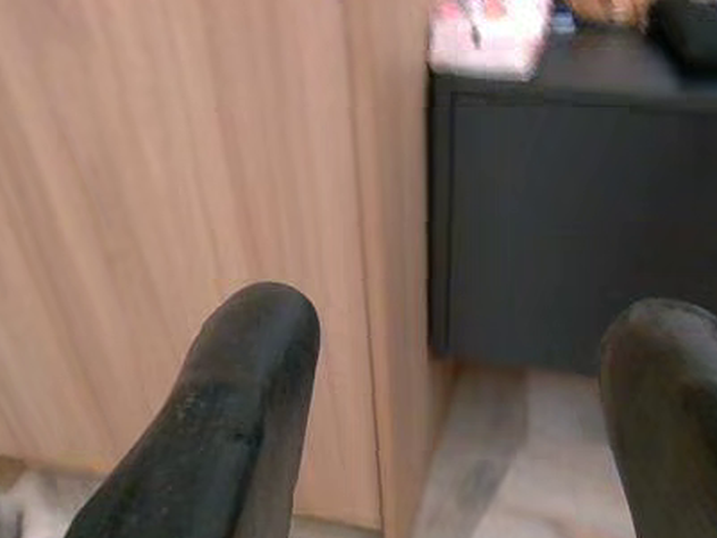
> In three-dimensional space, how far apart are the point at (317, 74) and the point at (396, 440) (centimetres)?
~39.1cm
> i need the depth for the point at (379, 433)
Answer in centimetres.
~71.7cm
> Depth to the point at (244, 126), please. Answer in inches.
~21.8in
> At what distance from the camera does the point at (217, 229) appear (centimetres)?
~62.2cm
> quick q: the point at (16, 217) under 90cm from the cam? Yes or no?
Yes
